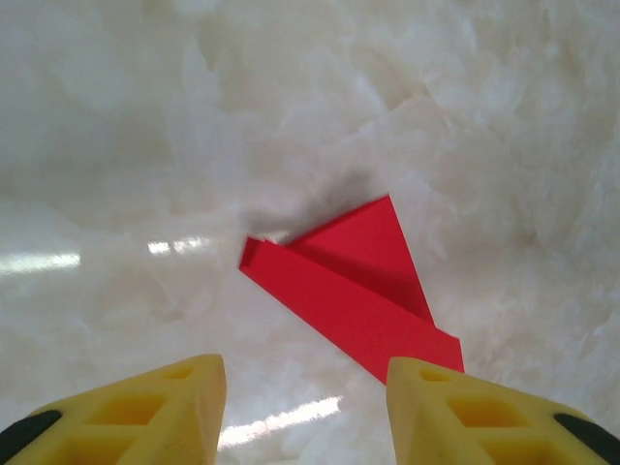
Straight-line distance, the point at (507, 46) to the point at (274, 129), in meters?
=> about 0.171 m
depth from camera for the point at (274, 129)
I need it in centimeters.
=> about 17.4 cm
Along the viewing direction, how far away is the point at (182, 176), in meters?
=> about 0.158 m
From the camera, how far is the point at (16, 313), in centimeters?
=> about 13.6 cm
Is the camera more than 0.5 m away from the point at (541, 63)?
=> no
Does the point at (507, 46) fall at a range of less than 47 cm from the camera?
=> yes
